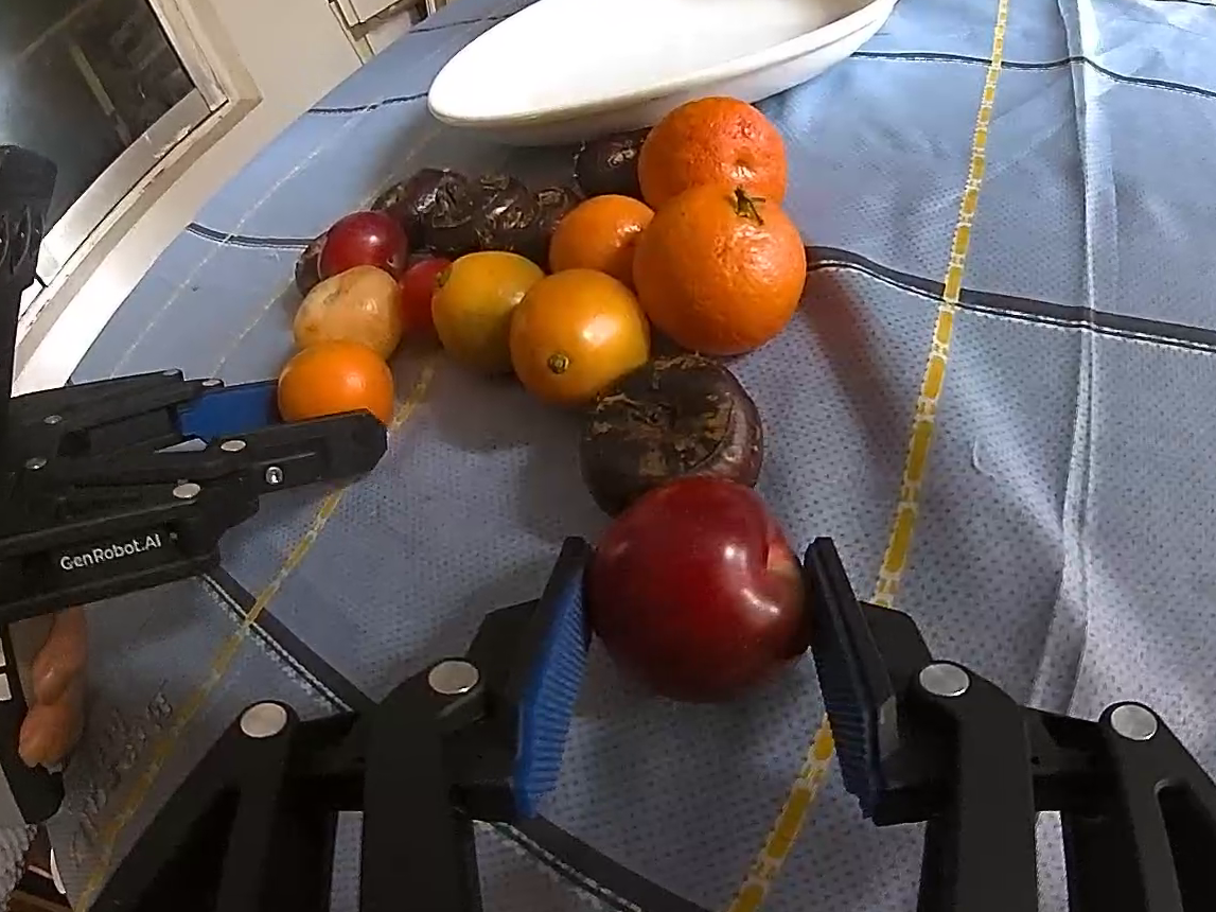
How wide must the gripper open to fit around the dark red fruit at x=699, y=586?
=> Maybe 4 centimetres.
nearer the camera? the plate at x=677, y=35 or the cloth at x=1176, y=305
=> I'd say the cloth.
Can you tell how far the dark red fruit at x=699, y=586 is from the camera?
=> Roughly 10 centimetres from the viewpoint.
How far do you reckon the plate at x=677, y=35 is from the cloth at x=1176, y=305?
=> 30 centimetres
